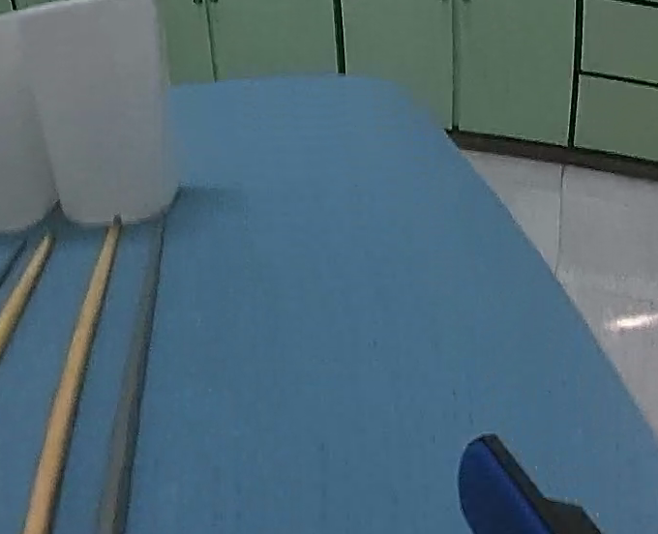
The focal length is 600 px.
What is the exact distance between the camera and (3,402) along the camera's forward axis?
186mm

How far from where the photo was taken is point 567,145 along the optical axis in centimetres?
167.0

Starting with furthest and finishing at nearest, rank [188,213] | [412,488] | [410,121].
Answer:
[410,121], [188,213], [412,488]

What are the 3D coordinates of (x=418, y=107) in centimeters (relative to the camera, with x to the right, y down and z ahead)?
(7.7, -13.0, 47.4)

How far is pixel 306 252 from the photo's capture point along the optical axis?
0.28 metres

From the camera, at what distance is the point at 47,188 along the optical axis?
0.32m

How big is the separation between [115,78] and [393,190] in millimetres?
162

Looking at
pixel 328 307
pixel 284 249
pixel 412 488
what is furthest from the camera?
pixel 284 249

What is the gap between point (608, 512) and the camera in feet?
0.49

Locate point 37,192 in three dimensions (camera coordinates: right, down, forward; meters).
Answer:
(-0.166, -0.044, 0.310)

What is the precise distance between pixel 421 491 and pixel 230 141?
31.0 cm

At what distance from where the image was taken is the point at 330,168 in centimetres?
36.1

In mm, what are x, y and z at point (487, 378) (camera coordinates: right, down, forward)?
(56, 38, 201)

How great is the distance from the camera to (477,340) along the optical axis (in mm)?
220

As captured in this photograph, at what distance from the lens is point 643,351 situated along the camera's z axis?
97.6 cm

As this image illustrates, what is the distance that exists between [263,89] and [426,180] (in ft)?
0.83

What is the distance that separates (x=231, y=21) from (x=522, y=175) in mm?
1064

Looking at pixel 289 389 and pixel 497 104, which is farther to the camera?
pixel 497 104

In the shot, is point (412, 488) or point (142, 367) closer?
point (412, 488)

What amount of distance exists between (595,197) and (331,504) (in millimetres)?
1570

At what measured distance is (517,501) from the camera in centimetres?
9.1

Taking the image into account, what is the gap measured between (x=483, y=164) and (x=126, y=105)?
5.080 ft

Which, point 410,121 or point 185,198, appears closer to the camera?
point 185,198
